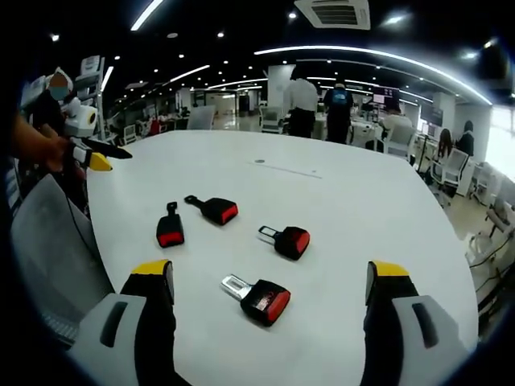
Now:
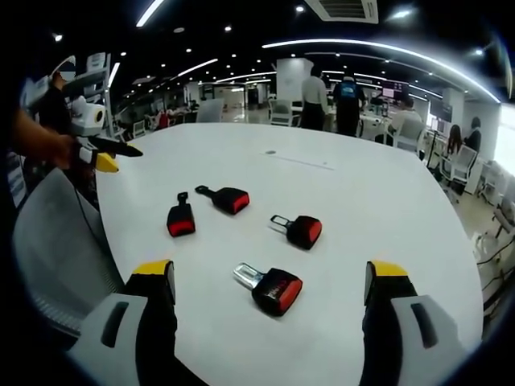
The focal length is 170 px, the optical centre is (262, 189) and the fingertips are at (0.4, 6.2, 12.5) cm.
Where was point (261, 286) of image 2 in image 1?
[250, 297]
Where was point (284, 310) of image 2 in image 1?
[272, 320]
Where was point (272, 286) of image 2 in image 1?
[260, 297]
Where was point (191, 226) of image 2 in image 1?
[181, 237]
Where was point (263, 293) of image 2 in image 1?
[252, 304]
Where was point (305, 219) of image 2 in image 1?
[293, 230]
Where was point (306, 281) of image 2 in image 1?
[294, 292]
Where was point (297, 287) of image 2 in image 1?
[285, 298]
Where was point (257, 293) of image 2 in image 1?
[245, 303]
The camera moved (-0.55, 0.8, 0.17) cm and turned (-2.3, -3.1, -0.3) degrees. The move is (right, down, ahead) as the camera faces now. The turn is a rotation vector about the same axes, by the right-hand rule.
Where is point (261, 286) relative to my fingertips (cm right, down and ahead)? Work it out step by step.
Match in image 1: (250, 297)
Lens distortion: too large to triangulate
Estimated depth ≈ 17.5 cm
Right of the camera ≈ -0.1 cm
Down from the camera ≈ 11.3 cm
Offset = (right, down, depth) − fingertips = (-0.1, 11.3, 17.5) − (0.4, 6.2, 12.5) = (-0.5, 5.1, 5.0) cm
Would the fingertips close on that exact spot? no
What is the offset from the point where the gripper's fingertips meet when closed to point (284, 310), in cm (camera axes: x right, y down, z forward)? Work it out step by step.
Match in image 1: (272, 320)
Lens distortion: too large to triangulate
Estimated depth ≈ 15.7 cm
Right of the camera ≈ 2.5 cm
Down from the camera ≈ 13.7 cm
Offset = (right, down, depth) − fingertips = (2.5, 13.7, 15.7) − (0.4, 6.2, 12.5) = (2.1, 7.5, 3.2) cm
Would the fingertips close on that exact spot? no
